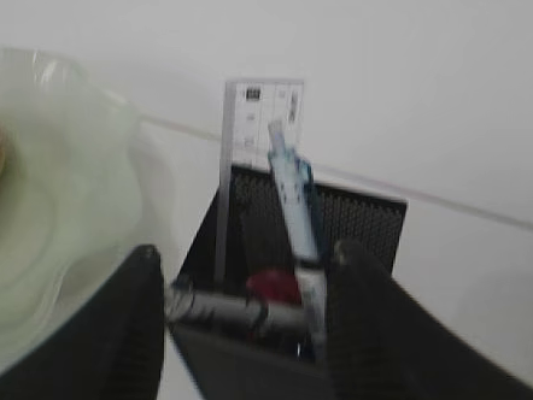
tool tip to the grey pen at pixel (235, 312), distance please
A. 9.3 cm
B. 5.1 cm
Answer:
A.
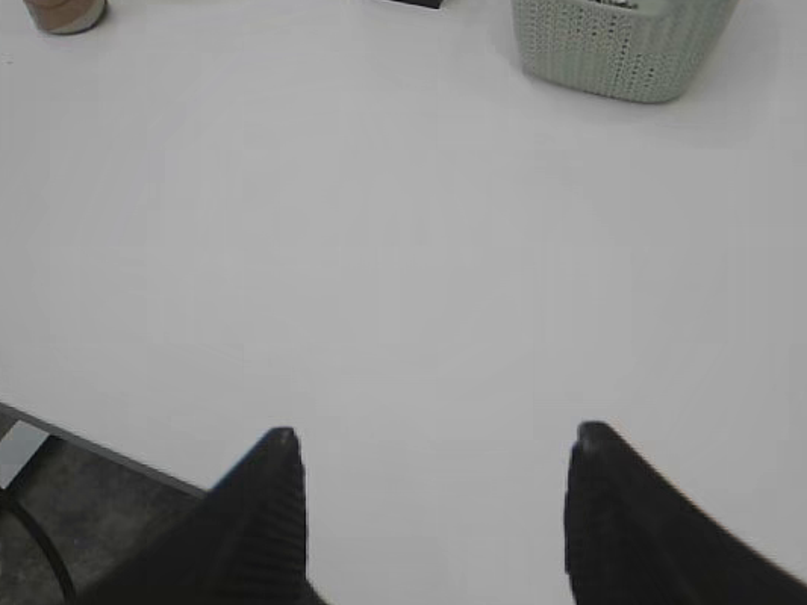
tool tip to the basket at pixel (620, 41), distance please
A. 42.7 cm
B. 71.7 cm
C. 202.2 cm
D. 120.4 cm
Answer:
A.
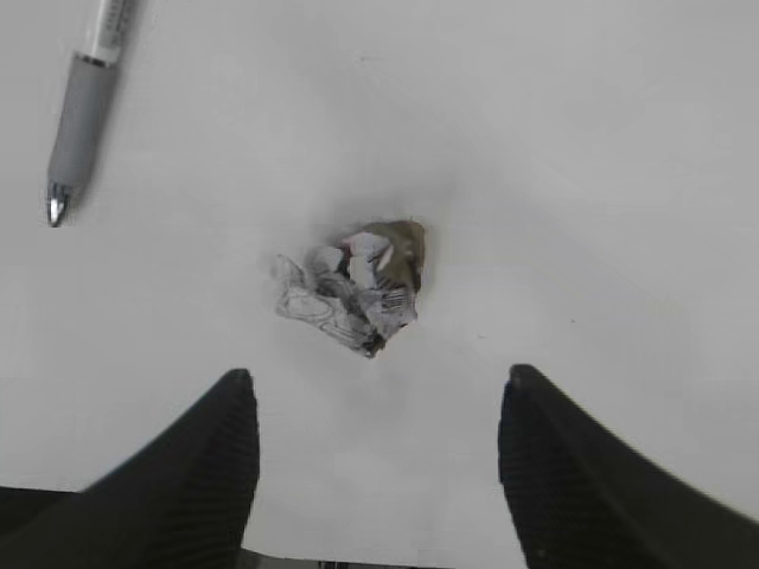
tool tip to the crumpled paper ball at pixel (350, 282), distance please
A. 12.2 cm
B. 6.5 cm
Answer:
B.
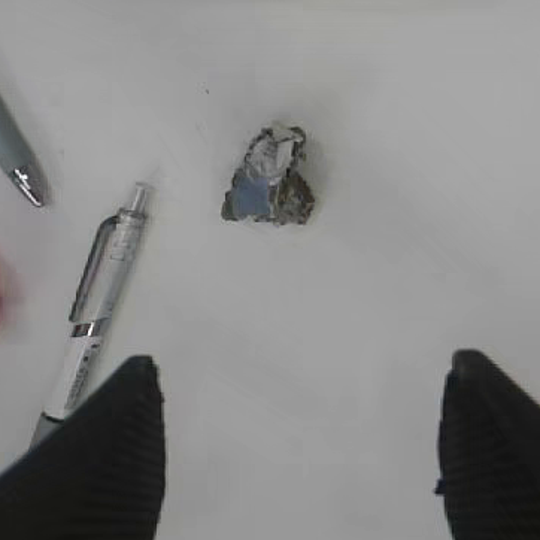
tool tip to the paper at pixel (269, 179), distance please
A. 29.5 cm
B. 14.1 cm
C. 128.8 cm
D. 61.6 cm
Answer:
B.
